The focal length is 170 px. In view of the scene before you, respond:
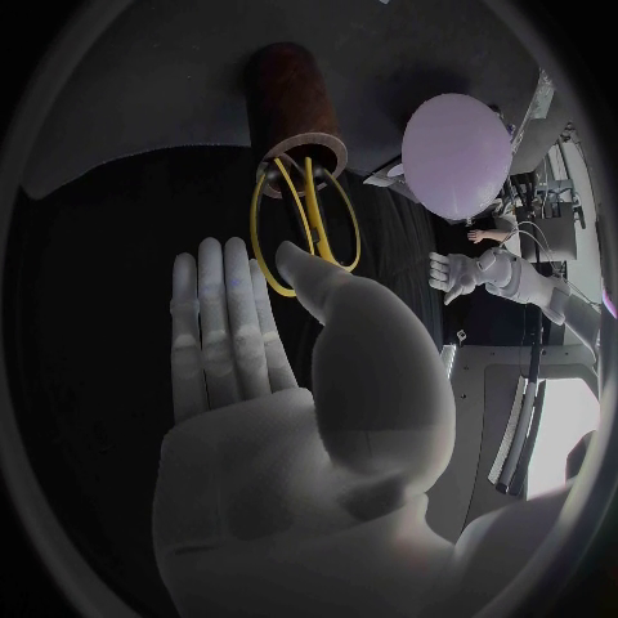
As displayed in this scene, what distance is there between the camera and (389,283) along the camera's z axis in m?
1.12

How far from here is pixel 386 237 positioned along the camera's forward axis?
1.13m

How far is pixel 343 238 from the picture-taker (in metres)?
0.83

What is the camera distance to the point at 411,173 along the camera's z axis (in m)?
0.20

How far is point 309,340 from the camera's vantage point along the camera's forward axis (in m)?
0.67

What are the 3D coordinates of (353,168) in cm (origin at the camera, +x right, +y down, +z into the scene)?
(11.2, -26.1, 34.2)

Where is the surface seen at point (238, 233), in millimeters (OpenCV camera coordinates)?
(-211, -192, 509)

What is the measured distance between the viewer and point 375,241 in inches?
40.32

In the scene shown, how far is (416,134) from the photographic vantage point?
0.16m

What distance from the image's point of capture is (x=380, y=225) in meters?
1.08

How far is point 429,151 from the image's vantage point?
0.15 metres
